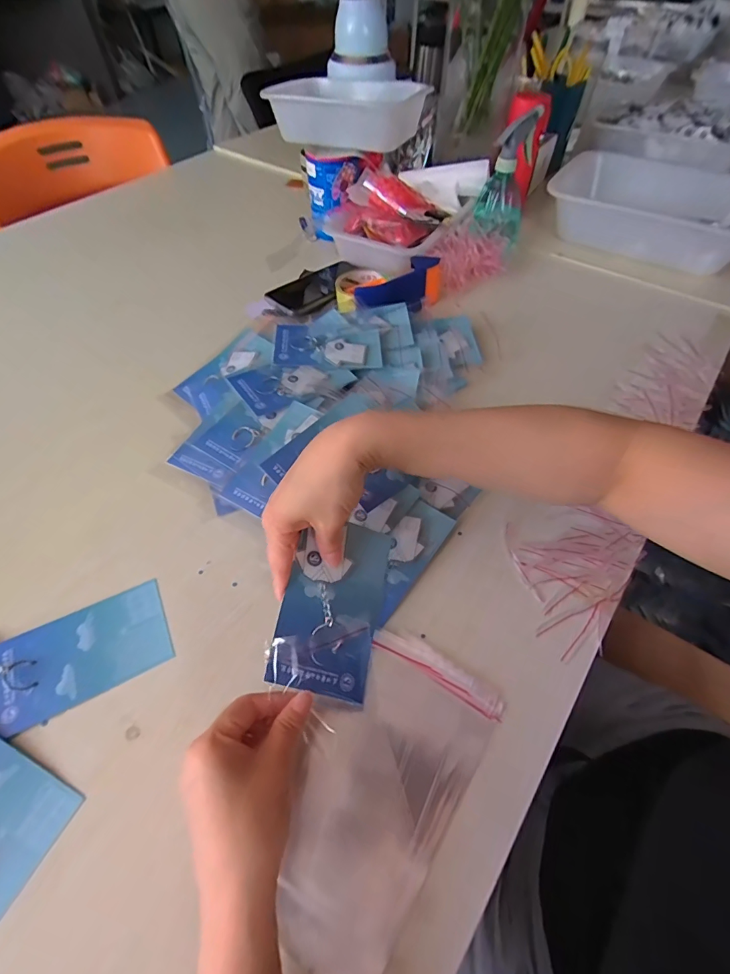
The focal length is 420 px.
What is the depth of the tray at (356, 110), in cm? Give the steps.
Endpoints: (260, 95), (425, 101)
Actual size ≈ 27.8 cm
Size in the image = √((425 − 260)² + (101 − 95)²) = 165 px
Distance = focal length × actual size ÷ size in the image = 420 × 27.8 ÷ 165 = 70.8 cm
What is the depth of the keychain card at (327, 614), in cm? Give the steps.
Endpoints: (350, 524), (315, 694)
Actual size ≈ 13.8 cm
Size in the image = √((350 − 315)² + (694 − 524)²) = 174 px
Distance = focal length × actual size ÷ size in the image = 420 × 13.8 ÷ 174 = 33.3 cm
